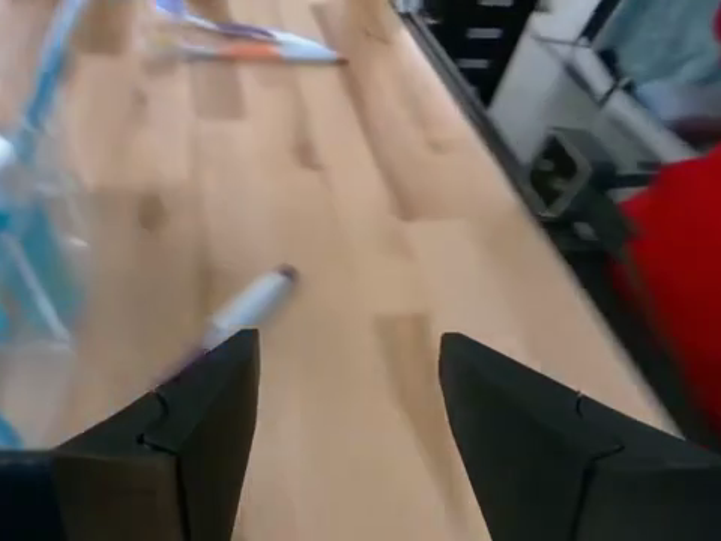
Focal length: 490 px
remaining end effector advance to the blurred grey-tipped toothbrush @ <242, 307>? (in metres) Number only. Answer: 0.139
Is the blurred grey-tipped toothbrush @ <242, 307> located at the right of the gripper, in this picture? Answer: no
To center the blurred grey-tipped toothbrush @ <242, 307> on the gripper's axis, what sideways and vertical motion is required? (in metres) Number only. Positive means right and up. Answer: (-0.043, -0.049)
